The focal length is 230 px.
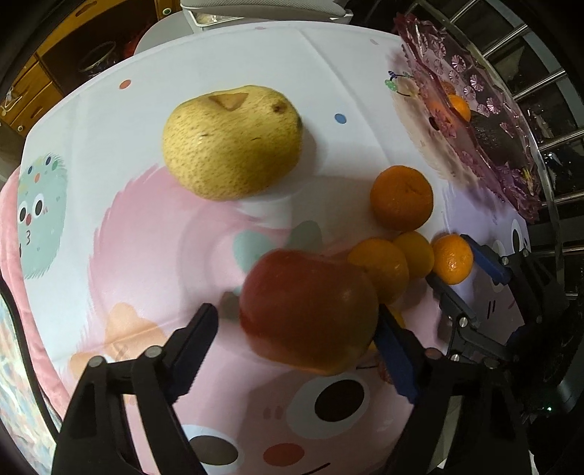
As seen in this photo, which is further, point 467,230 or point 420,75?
point 467,230

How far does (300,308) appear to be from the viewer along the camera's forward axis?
0.079 meters

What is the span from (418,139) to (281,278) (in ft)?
0.659

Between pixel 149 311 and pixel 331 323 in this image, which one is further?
pixel 149 311

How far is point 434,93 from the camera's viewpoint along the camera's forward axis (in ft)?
0.372

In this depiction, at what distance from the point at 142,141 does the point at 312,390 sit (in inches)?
8.65

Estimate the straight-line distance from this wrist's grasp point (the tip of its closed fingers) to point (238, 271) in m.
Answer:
0.038

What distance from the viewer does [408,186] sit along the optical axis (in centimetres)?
12.4

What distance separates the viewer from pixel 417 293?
0.162m

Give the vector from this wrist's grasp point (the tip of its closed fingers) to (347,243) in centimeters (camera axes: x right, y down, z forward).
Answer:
(3.9, -3.8, 2.1)

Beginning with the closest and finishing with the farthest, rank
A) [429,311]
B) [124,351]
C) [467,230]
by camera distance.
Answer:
[124,351] < [429,311] < [467,230]

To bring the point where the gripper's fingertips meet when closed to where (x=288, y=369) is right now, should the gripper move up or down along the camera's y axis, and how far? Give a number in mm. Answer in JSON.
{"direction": "down", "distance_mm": 48}

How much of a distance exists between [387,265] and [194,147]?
11.3 cm

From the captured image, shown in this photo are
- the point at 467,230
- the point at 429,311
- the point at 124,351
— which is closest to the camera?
the point at 124,351

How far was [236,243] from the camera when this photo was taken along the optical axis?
0.136 metres

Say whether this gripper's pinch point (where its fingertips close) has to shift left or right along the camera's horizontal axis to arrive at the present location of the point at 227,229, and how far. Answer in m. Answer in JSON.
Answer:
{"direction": "left", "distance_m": 0.039}

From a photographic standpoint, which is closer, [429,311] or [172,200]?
[172,200]

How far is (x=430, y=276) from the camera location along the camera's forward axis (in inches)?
6.06

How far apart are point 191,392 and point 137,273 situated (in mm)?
89

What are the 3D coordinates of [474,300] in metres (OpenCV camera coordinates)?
(0.203, 0.058, 0.181)

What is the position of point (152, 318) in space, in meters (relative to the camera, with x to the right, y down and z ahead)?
(-0.089, 0.045, 0.120)

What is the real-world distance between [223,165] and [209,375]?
0.127 m

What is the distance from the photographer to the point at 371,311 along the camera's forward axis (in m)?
0.088

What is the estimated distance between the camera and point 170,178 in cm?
12.9

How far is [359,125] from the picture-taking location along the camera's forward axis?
163 mm

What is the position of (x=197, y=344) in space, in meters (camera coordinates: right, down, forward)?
(-0.040, 0.042, 0.084)

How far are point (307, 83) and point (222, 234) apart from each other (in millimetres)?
147
